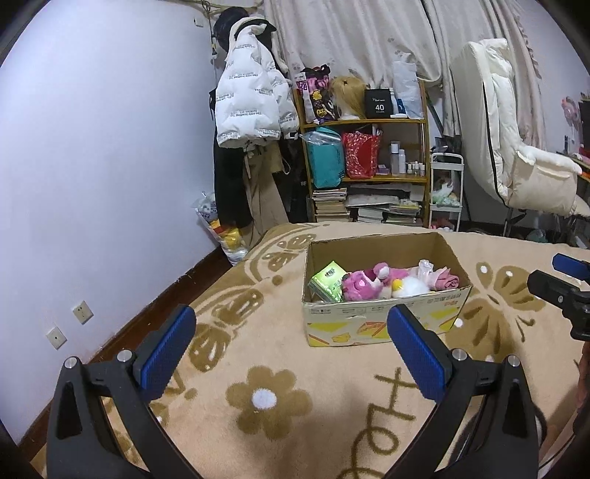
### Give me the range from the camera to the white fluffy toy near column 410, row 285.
28.3 cm

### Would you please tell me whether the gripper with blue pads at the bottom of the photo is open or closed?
The gripper is open, with its blue pads apart.

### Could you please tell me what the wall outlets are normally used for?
They are normally used to plug in electrical devices.

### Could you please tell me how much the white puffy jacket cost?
Sorry, the photo can't show that.

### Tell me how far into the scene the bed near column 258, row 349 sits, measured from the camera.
34.1 cm

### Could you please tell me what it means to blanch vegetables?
Boiling them briefly, then cooling them quickly.

